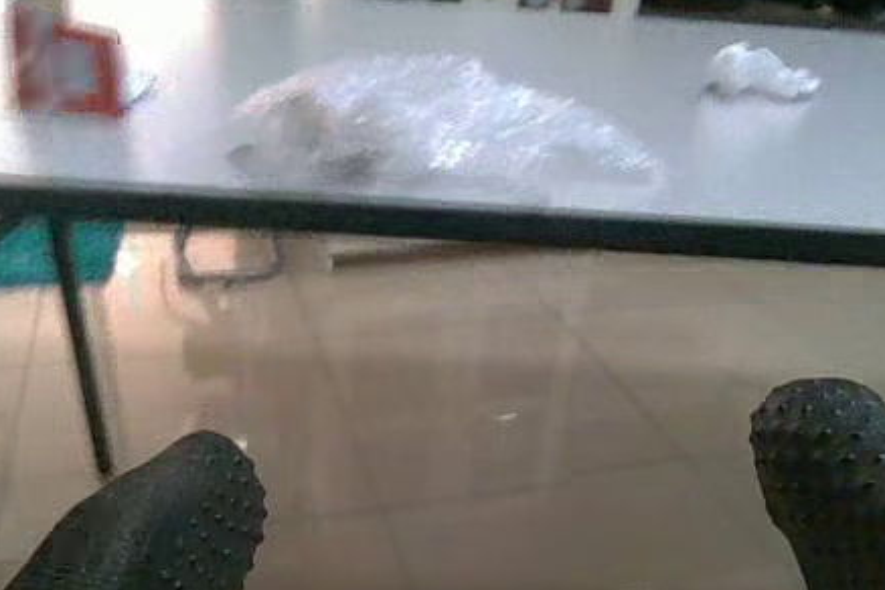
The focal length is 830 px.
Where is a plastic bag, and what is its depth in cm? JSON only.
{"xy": [404, 118], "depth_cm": 39.2}
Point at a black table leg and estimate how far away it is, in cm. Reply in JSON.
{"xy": [73, 321], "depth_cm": 102.7}
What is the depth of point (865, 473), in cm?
8.1
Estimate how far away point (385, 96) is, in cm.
39.8
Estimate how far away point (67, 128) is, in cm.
42.7
